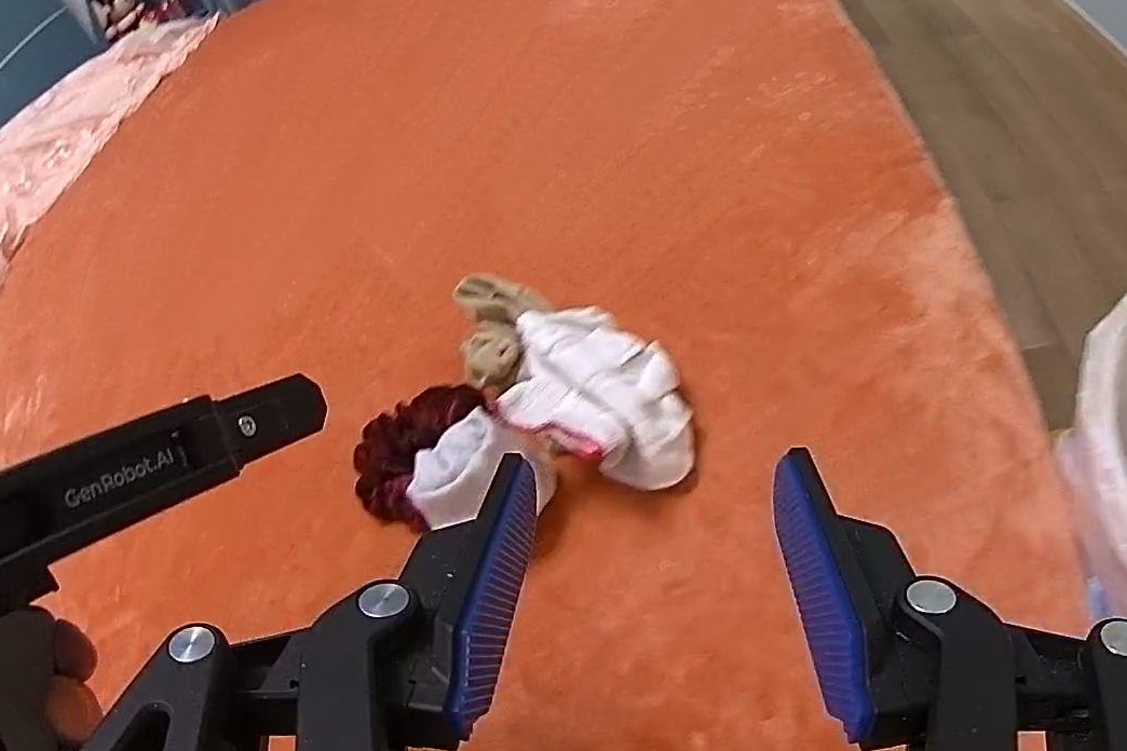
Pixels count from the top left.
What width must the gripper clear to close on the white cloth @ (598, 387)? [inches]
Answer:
3.6 inches
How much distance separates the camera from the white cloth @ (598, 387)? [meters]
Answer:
0.297 meters
